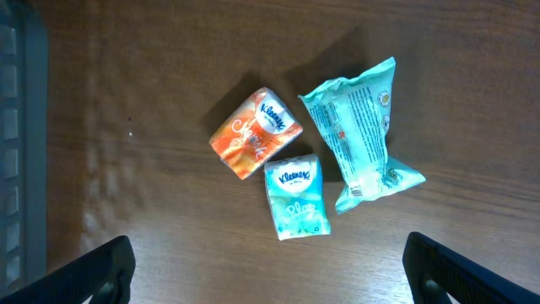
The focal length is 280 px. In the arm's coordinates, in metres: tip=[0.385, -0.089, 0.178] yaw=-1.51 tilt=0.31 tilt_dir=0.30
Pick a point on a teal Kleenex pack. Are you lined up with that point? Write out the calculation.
Teal Kleenex pack: pixel (293, 174)
Going straight down, the gripper lands at: (283, 161)
Offset right in the image: about 0.009 m
Offset up in the image: about -0.011 m
Image right, in the arm's axes = (cos(yaw), sin(yaw)) = (cos(-1.51), sin(-1.51)) = (0.061, -0.998)
Image up, in the arm's axes = (-sin(yaw), cos(yaw)) = (0.998, 0.061)
Move = offset right * image right + offset up * image up = 0.009 * (0.061, -0.998) + (-0.011) * (0.998, 0.061) = (-0.010, -0.010) m
New position = tip + move = (0.385, -0.089) + (-0.010, -0.010) = (0.375, -0.099) m
Length of the move = sqrt((-0.010)^2 + (-0.010)^2) = 0.014 m
Lined up (within 0.02 m)? 0.014 < 0.02, so yes
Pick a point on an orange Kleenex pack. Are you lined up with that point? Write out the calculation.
Orange Kleenex pack: pixel (261, 127)
Going straight down, the gripper lands at: (283, 161)
Offset right in the image: about -0.020 m
Offset up in the image: about 0.032 m
Image right, in the arm's axes = (cos(yaw), sin(yaw)) = (cos(-1.51), sin(-1.51)) = (0.061, -0.998)
Image up, in the arm's axes = (-sin(yaw), cos(yaw)) = (0.998, 0.061)
Move = offset right * image right + offset up * image up = -0.020 * (0.061, -0.998) + 0.032 * (0.998, 0.061) = (0.031, 0.022) m
New position = tip + move = (0.385, -0.089) + (0.031, 0.022) = (0.416, -0.067) m
Length of the move = sqrt(0.031^2 + 0.022^2) = 0.038 m
Lined up (within 0.02 m)? 0.038 >= 0.02, so no
